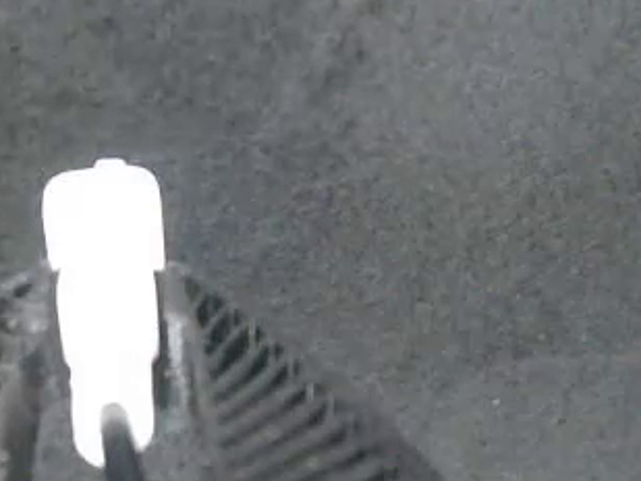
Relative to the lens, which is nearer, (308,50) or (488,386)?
(308,50)

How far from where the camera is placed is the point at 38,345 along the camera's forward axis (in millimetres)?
111

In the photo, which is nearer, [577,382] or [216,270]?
[216,270]

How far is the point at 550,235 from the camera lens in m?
0.17

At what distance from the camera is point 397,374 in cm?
16.9

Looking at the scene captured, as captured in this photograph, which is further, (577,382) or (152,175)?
(577,382)

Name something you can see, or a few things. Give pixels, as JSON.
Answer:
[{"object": "small white plug", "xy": [102, 289]}]

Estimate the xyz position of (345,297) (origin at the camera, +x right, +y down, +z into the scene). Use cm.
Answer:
(0.4, 1.0, 16.3)

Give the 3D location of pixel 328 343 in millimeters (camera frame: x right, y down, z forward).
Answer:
(1, 17, 164)

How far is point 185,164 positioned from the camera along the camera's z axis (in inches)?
5.91

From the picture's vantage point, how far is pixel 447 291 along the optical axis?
0.549ft

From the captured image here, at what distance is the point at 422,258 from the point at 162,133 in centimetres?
4.9

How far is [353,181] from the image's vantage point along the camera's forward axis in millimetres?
158

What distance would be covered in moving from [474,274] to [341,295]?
2.3 cm

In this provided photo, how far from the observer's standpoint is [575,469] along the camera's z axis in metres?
0.18

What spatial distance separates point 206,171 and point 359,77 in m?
0.03

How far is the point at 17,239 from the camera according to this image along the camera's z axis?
146mm
